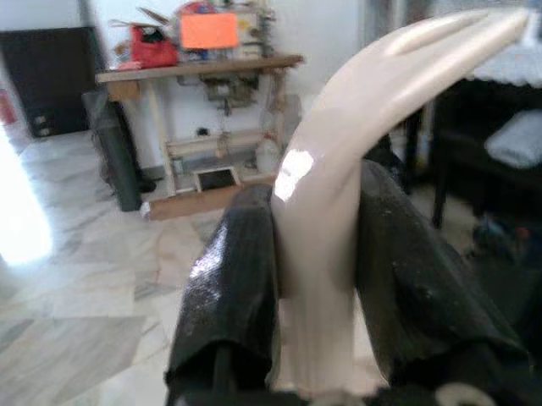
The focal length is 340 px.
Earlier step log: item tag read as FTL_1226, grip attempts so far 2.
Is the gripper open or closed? The gripper is closed around an object.
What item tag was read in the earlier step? FTL_1226
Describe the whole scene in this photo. Two black gripper fingers hold a shiny, curved cream-coloured piece in the foreground. Behind it is a room with a glossy marble-look floor, and a cluttered work table with a red bag and a bright orange rectangle stands against a pale wall. A dark piece of furniture with cloth on it is on the right.
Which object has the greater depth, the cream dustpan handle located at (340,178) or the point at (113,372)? the point at (113,372)
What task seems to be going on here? Picking up or carrying a curved cream object
